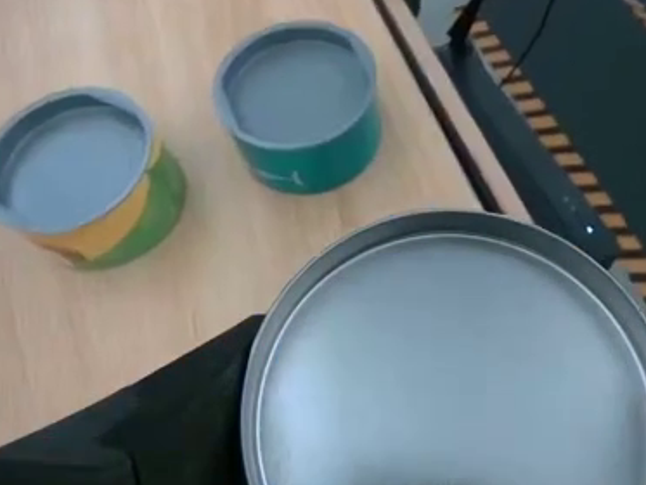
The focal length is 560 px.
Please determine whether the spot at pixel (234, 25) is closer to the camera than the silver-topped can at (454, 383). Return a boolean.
false
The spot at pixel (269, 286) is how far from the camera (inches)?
8.7
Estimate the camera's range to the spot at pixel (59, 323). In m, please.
0.226
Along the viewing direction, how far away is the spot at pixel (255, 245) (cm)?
22.9
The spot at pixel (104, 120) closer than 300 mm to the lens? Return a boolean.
true
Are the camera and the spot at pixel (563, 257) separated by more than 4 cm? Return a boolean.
true
